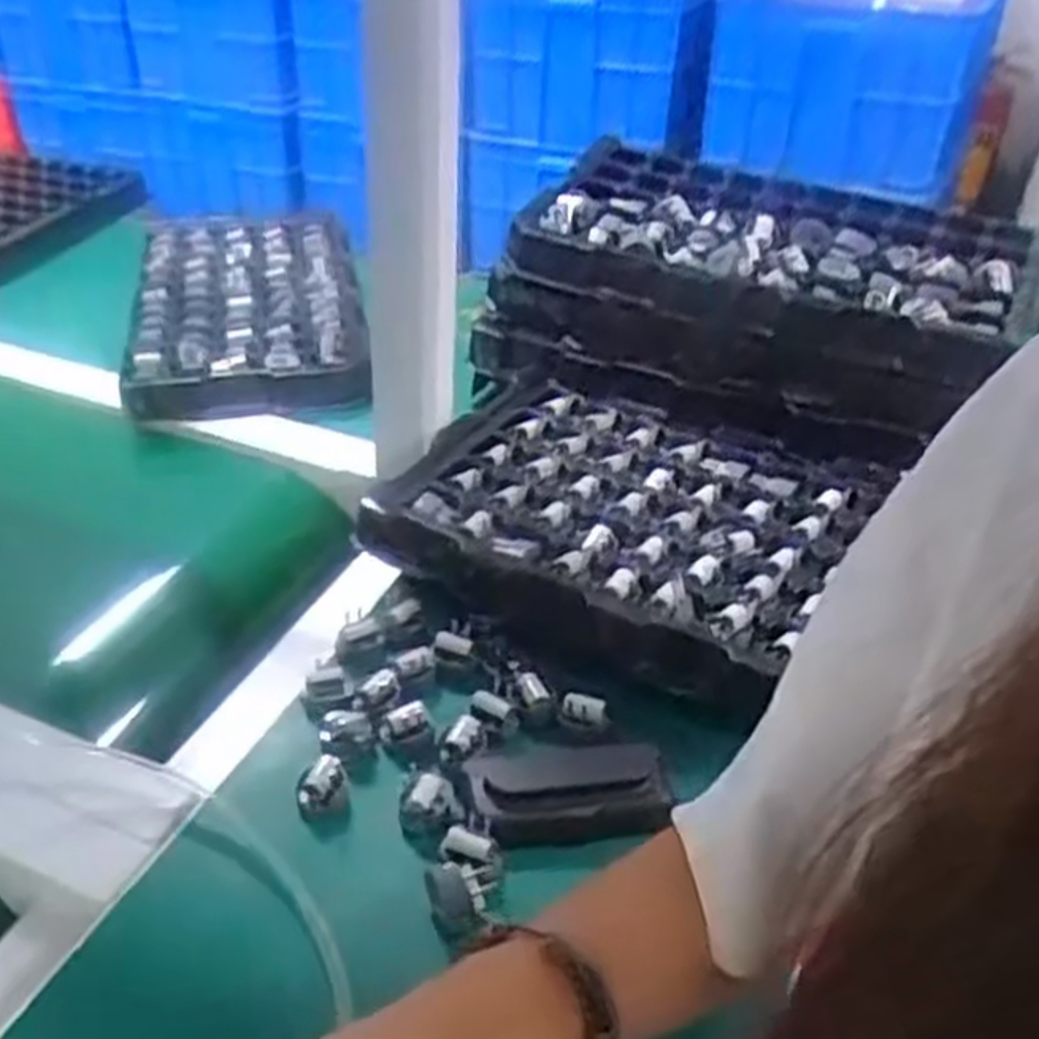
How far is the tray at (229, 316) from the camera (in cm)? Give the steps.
Opposite edges: (127, 337), (369, 335)
Real size ≈ 22.2 cm
Size in the image = √((369 − 127)² + (337 − 335)²) = 242 px
Focal length ≈ 1140 px
Depth = focal length × real size ÷ size in the image = 1140 × 22.2 ÷ 242 = 104.6 cm
